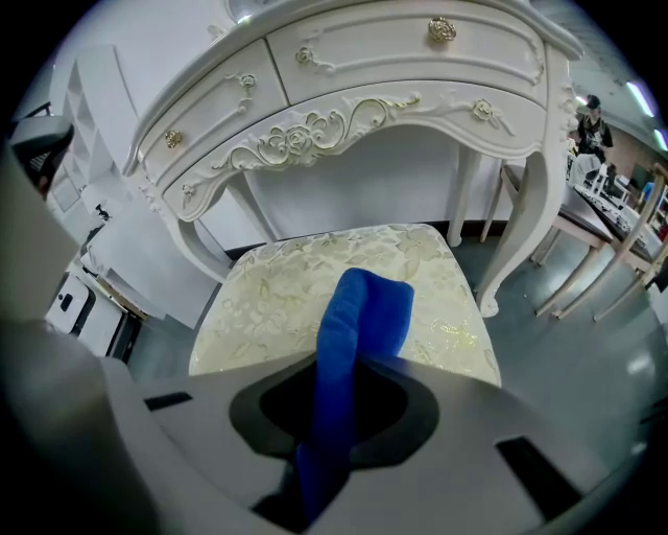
Next, the distance between the blue cloth at pixel (355, 325) and pixel (474, 291). Tell me briefly.

Roughly 69.3 cm in a straight line.

Give me the range from the camera to the seat at pixel (270, 297). Tell me briefly.

It's about 17.3 cm away.

Along the viewing direction, how far away is pixel (257, 289)? Tell me briefly.

Depth: 18.7 cm.

How far back from the lens is the blue cloth at pixel (355, 325)? Tell me briefly.

The depth is 9.8 cm.

Find the depth of pixel (233, 333). Tell me briefly.

Looks like 15.3 cm.

Report the depth value at pixel (296, 218). Tell me briefly.

It's 78.4 cm away.

Pixel (474, 291) and pixel (448, 292): which is further from the camera? Tell me briefly.

Pixel (474, 291) is the farther one.

Do you think pixel (425, 269) or pixel (450, 206) is closer to the camera? Tell me briefly.

Pixel (425, 269) is in front.

